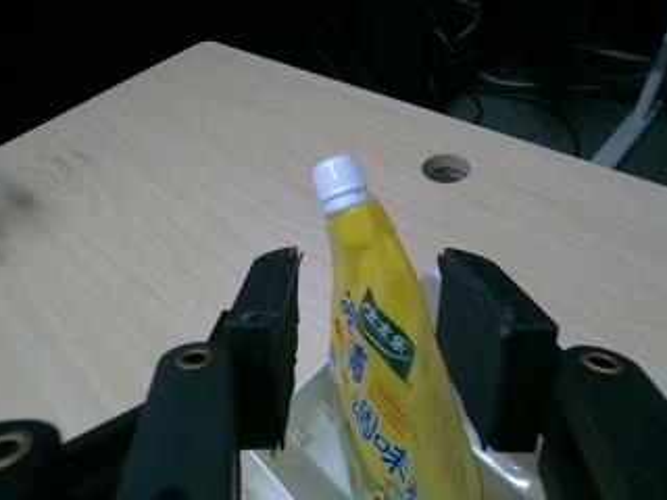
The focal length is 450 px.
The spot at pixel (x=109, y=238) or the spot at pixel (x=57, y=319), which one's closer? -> The spot at pixel (x=57, y=319).
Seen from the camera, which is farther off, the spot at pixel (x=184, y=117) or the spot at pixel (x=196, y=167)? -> The spot at pixel (x=184, y=117).
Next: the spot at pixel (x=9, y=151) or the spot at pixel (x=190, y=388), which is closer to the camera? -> The spot at pixel (x=190, y=388).
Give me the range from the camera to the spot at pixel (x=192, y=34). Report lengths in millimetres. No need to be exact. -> Around 1251 millimetres.
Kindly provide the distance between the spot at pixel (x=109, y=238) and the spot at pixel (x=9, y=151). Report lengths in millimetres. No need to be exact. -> Around 300 millimetres.
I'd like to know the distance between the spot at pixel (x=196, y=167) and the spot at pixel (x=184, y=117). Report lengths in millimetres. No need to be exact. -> Around 128 millimetres.
